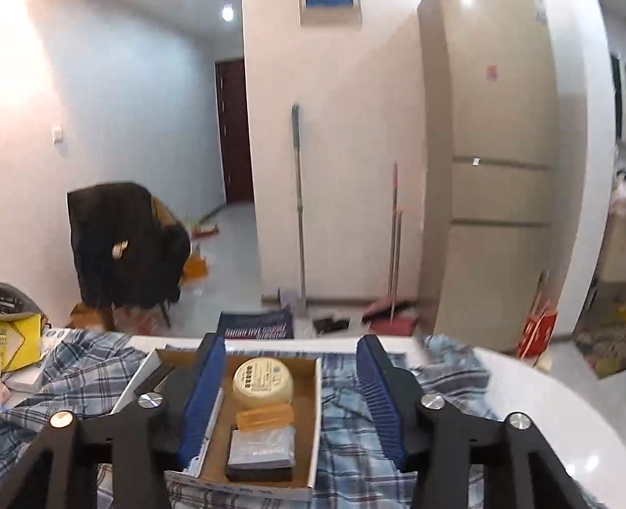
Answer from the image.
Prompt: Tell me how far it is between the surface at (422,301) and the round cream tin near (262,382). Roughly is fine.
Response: 146 centimeters

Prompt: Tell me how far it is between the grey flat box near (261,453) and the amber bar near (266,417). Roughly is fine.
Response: 4 centimeters

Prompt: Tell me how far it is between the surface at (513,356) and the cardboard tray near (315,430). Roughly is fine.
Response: 157 centimeters

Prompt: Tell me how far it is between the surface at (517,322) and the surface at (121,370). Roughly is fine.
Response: 162 centimeters

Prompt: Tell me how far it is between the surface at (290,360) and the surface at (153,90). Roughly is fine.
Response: 310 centimeters

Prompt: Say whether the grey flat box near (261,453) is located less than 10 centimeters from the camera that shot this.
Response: no

